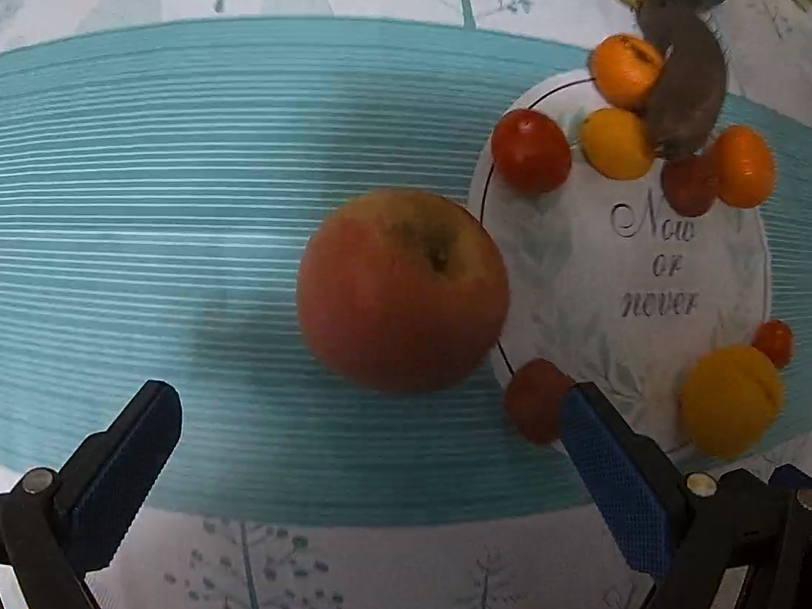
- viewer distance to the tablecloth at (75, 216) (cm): 17
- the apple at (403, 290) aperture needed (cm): 7
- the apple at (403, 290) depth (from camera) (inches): 5
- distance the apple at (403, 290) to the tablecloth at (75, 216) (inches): 6
